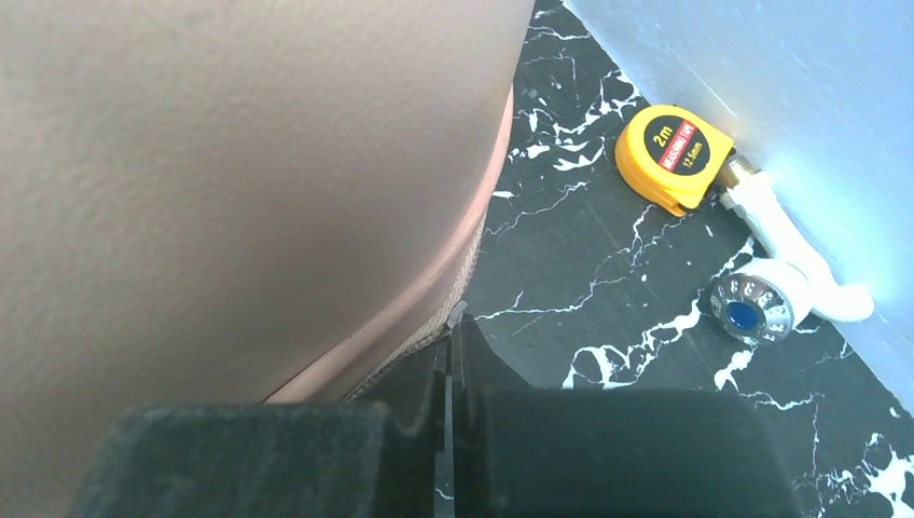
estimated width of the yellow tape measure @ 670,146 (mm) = 56
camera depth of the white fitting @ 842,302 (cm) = 24.5
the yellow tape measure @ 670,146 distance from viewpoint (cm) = 25.9
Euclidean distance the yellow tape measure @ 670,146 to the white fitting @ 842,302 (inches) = 4.8
